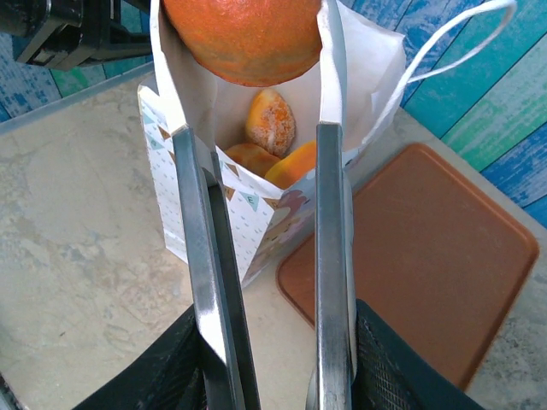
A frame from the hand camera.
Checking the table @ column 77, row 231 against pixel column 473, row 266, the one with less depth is the table @ column 77, row 231.
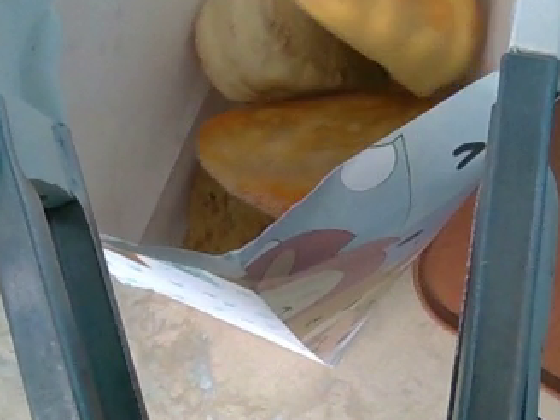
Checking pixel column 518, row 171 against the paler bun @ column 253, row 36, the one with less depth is pixel column 518, row 171.
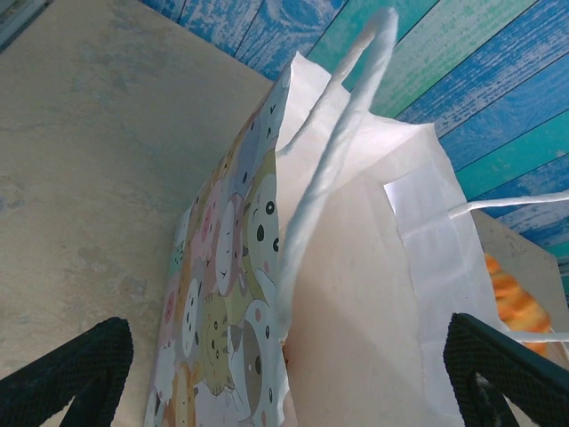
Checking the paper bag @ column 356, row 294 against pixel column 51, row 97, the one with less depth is the paper bag @ column 356, row 294.
